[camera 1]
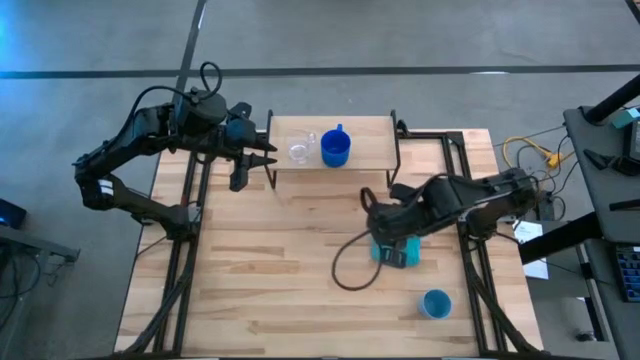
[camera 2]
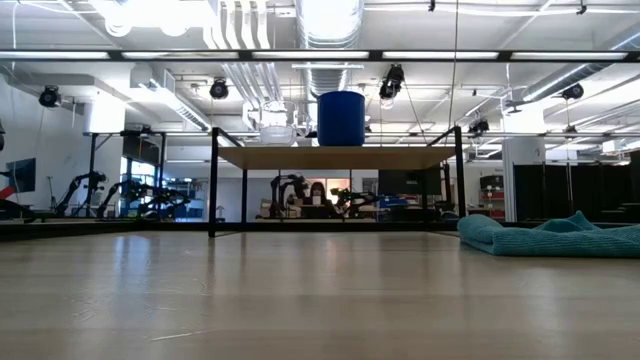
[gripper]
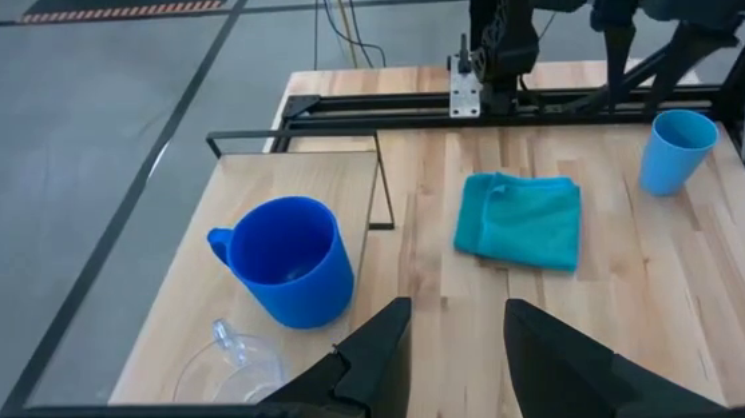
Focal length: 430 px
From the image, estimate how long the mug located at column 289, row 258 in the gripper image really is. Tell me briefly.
I'd put the mug located at column 289, row 258 in the gripper image at 116 mm.
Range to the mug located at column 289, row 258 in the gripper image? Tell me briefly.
Looks like 393 mm.
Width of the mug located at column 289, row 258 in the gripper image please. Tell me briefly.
78 mm or so.
